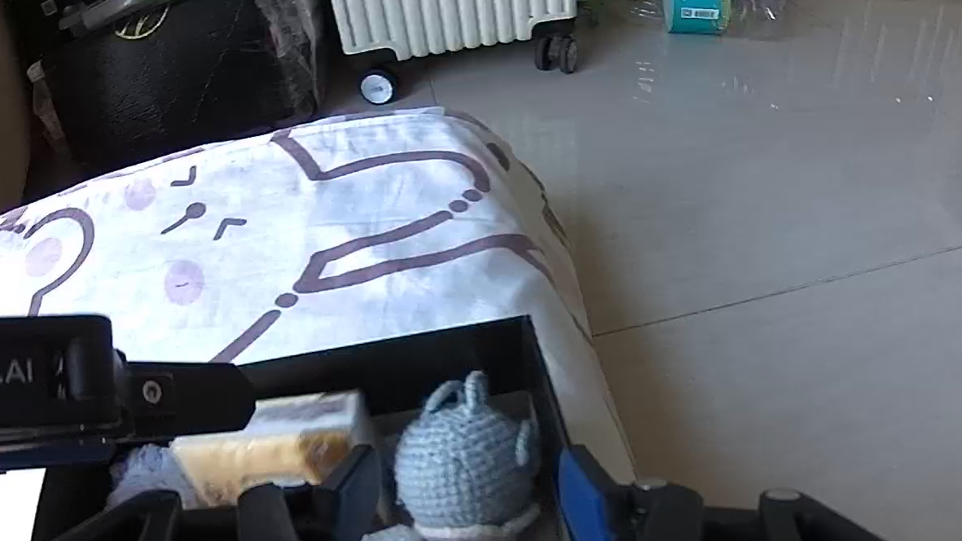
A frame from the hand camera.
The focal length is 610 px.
- The grey-blue crocheted toy located at column 463, row 461 less wide than 5 inches? (yes/no)
= yes
